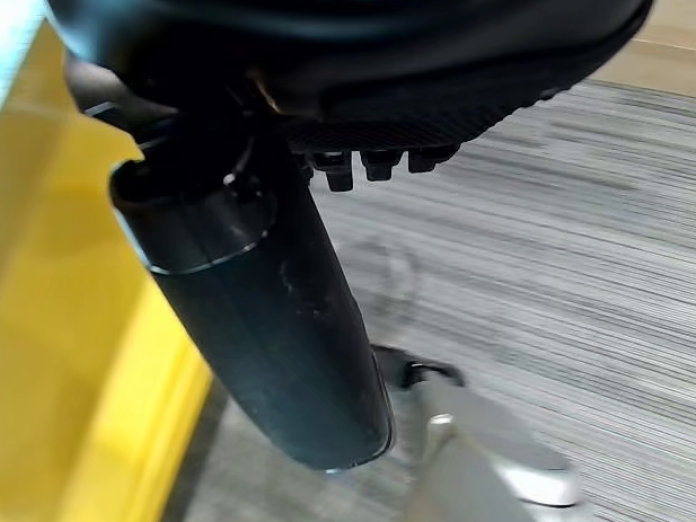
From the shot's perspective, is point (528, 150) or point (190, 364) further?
point (528, 150)

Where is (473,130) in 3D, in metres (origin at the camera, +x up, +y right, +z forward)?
(0.026, 0.024, 0.068)

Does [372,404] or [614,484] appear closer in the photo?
[372,404]

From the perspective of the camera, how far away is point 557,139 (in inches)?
23.33

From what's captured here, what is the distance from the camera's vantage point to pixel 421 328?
0.57m

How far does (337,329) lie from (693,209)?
70.0 cm

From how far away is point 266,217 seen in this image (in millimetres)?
66

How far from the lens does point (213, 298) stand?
68 mm

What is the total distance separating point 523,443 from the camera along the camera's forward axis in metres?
0.25

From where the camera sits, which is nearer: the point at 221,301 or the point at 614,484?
the point at 221,301

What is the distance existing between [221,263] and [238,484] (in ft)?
2.07

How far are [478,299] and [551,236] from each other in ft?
0.52

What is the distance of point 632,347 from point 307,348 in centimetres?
62.0

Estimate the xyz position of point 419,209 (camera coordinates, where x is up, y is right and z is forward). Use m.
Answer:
(0.095, 0.127, 0.618)

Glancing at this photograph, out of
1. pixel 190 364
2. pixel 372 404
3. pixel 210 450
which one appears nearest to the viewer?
pixel 372 404

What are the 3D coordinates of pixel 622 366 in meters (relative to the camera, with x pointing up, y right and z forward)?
(-0.158, 0.407, 0.503)

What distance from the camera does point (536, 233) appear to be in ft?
1.87

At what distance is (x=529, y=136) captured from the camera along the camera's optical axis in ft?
1.98

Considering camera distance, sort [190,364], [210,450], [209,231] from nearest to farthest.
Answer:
[209,231], [190,364], [210,450]

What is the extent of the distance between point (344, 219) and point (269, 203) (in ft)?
1.89

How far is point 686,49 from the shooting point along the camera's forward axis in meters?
0.45

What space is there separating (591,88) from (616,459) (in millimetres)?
586

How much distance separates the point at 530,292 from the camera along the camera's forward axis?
552 millimetres
